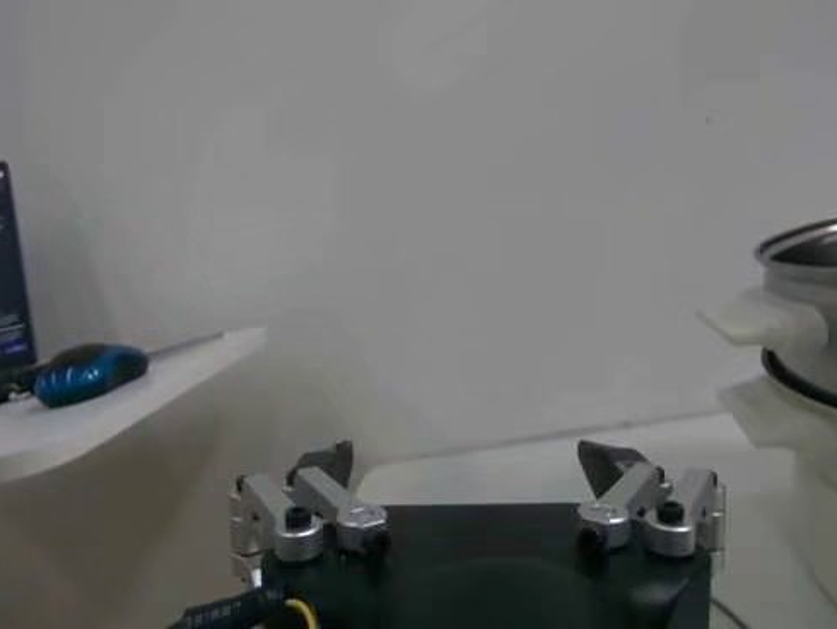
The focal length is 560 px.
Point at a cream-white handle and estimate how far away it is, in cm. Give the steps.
Pixel: (767, 322)
Edges: (708, 311), (828, 329)
Size in pixels = sqrt((828 - 708)^2 + (329 - 311)^2) = 121 px
Physical size ≈ 6.8 cm
Depth = focal length * physical size / size in pixels = 560 * 6.8 / 121 = 31.5 cm
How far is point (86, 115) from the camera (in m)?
0.69
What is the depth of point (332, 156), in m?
0.65
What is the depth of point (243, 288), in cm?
69.9
